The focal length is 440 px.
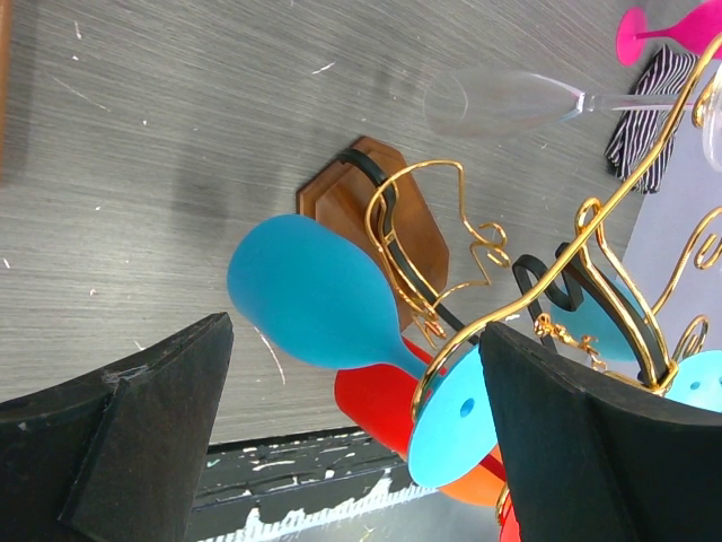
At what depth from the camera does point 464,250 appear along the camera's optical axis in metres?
0.560

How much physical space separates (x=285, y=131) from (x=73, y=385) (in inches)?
13.35

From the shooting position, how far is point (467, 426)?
0.191 m

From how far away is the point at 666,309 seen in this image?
784 mm

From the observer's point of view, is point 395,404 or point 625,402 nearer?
point 625,402

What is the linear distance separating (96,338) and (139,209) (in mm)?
110

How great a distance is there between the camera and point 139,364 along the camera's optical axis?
97 millimetres

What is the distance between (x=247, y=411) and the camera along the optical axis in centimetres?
45.0

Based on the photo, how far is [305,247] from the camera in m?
0.250

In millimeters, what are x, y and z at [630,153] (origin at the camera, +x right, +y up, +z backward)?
(417, 186, -677)

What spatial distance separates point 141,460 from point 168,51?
1.067 ft

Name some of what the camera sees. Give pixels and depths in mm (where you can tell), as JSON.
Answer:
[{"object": "blue glass", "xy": [310, 294]}, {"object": "striped cloth", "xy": [644, 138], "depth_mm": 682}]

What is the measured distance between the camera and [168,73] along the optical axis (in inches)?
12.92

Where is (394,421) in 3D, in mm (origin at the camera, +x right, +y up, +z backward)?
(24, -107, -318)

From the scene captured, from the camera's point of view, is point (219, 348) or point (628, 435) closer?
point (628, 435)

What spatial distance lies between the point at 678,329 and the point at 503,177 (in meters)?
0.481

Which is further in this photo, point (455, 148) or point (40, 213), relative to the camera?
point (455, 148)

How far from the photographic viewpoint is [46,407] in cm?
7.0
